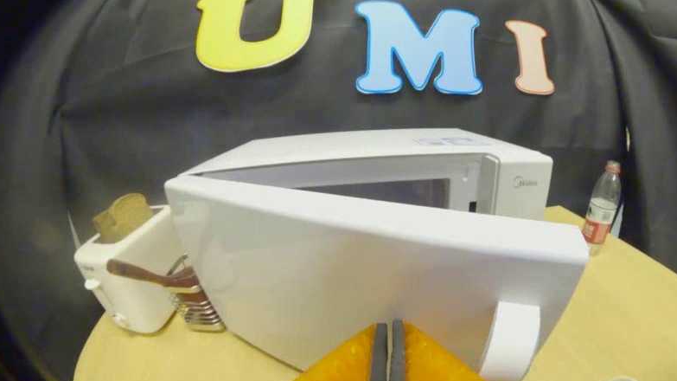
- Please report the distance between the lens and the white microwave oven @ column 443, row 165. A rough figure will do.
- 0.27 meters.
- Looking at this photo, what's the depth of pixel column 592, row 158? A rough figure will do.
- 0.64 meters.
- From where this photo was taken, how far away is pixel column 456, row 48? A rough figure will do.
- 0.62 meters.
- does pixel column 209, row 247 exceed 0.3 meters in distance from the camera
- No.
